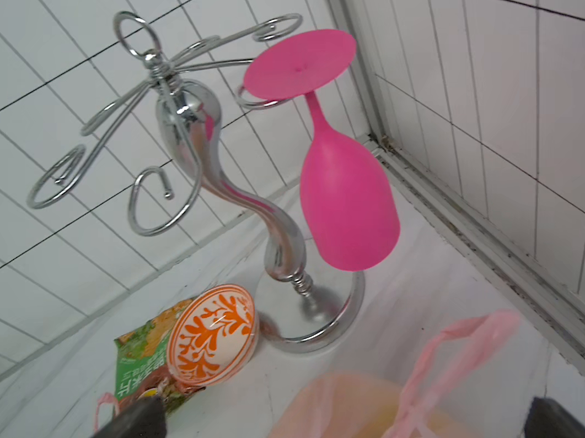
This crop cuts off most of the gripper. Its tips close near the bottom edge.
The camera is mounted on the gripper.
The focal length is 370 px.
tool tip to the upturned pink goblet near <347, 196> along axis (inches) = 7.8
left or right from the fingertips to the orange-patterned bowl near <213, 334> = left
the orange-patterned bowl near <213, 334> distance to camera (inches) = 18.5
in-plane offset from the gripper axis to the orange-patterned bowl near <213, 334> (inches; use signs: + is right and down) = (-6.7, 10.1)
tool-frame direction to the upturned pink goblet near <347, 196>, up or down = down
